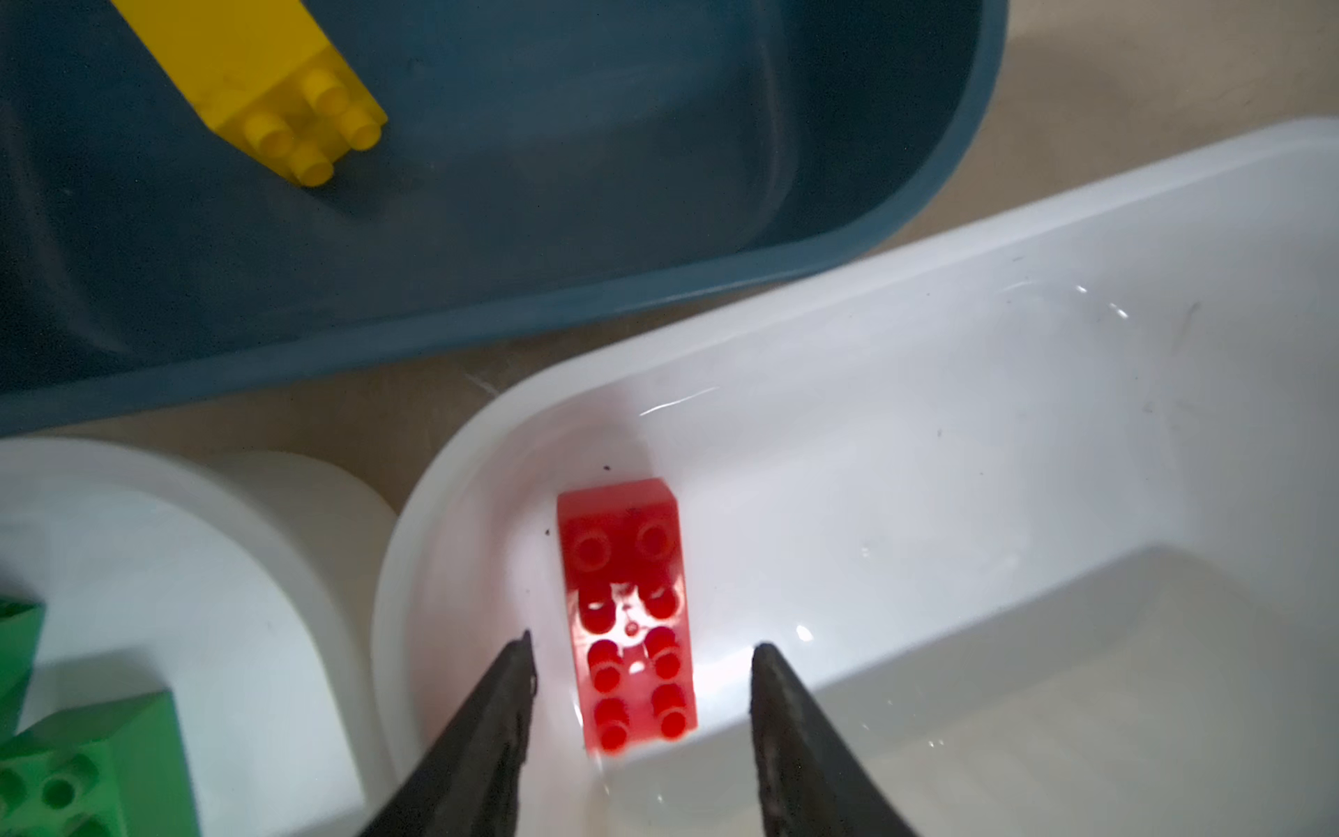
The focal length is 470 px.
Do you know how wide the red lego located at 616,521 is?
A: 7 millimetres
B: 14 millimetres
C: 32 millimetres
D: 70 millimetres

C

Work out how far the yellow lego located at 248,59 is from the green lego located at 95,777.
A: 326 millimetres
B: 45 millimetres
C: 87 millimetres
D: 168 millimetres

D

